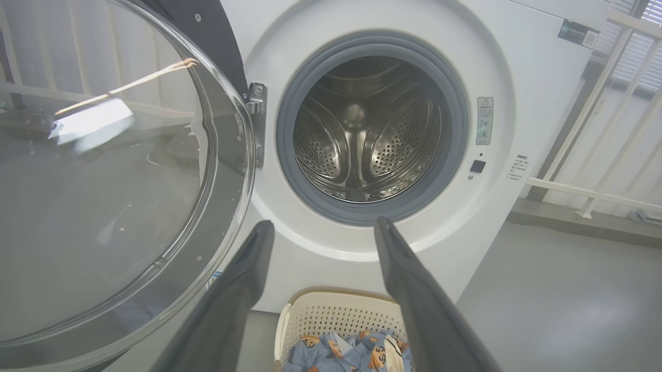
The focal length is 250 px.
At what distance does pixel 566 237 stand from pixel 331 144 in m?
1.318

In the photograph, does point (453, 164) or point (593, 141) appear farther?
point (593, 141)

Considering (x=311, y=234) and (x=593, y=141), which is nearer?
(x=311, y=234)

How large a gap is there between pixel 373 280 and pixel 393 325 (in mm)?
109

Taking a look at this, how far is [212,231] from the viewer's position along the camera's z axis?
0.323m

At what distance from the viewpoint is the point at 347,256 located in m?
0.522

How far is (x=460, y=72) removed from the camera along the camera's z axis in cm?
38.3

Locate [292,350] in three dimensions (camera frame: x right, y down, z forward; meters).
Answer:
(-0.070, 0.337, 0.505)

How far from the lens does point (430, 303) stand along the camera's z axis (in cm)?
7.2

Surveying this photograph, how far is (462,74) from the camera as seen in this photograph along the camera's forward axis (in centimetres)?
38.4

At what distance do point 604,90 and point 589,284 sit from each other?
2.740ft

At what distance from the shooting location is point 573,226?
1.220 meters

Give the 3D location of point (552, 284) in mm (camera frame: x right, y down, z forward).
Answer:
(821, 381, 904)

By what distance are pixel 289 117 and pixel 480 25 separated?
11.82 inches

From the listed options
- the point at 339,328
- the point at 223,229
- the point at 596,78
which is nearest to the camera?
the point at 223,229

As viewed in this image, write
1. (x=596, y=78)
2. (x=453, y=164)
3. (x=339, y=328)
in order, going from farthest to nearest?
(x=596, y=78) → (x=339, y=328) → (x=453, y=164)

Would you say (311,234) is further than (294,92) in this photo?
Yes

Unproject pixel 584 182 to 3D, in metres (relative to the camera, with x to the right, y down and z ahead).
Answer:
(1.288, 0.008, 1.236)

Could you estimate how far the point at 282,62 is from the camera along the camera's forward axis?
1.233ft

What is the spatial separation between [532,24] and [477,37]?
2.89 inches

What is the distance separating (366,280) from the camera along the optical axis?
1.772 ft

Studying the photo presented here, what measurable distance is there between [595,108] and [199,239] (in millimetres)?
1632

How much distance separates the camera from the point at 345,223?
0.503m
